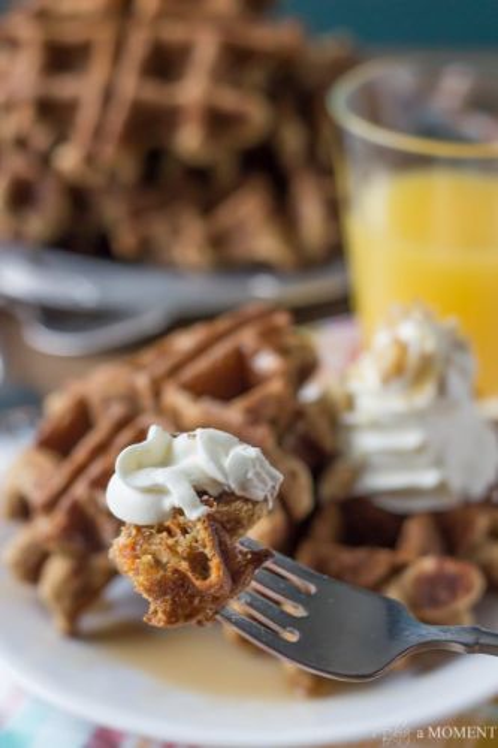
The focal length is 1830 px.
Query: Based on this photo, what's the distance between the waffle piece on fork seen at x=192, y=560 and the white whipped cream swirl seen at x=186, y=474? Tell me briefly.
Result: Approximately 1.9 centimetres.
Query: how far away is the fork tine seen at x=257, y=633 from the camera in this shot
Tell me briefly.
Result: It's roughly 44.2 centimetres from the lens.
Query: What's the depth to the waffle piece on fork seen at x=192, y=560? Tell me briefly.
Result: It's roughly 39.2 centimetres from the lens.
